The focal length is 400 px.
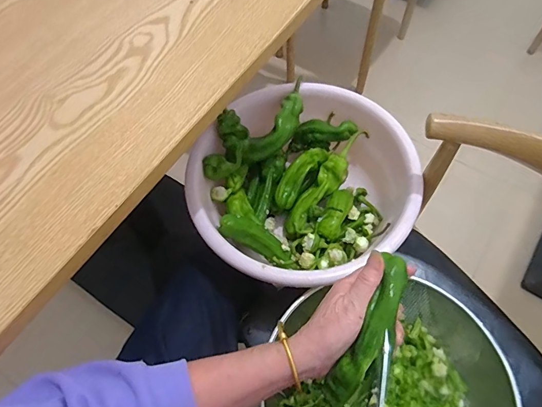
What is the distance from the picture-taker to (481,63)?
1463 millimetres

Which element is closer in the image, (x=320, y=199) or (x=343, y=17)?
(x=320, y=199)

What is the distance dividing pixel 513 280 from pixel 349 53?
99.4 cm

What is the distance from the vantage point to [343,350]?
361mm

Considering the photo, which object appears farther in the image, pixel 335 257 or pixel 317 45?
pixel 317 45

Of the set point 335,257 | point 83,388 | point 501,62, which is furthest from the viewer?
point 501,62

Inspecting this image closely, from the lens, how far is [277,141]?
0.63 meters

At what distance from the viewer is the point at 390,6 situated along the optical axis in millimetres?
1342

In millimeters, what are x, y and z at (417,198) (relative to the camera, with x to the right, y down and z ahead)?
(205, -7, 560)

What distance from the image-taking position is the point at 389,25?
1.38 metres

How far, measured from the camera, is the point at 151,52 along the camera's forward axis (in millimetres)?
455

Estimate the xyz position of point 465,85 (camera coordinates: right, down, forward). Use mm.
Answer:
(702, -427, 1454)

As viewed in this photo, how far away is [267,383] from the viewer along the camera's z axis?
35.8cm

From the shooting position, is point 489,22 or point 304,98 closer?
point 304,98

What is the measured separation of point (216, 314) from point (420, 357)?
295mm

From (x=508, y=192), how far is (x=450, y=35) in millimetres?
707

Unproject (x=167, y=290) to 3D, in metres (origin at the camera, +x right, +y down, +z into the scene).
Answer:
(-0.159, 0.133, 0.617)

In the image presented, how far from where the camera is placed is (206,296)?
600 millimetres

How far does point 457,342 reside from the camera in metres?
0.59

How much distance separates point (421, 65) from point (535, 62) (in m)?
0.37

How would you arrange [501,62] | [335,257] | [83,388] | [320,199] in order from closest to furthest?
[83,388] → [335,257] → [320,199] → [501,62]

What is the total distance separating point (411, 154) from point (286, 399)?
0.39 meters

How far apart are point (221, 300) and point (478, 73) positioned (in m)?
1.34
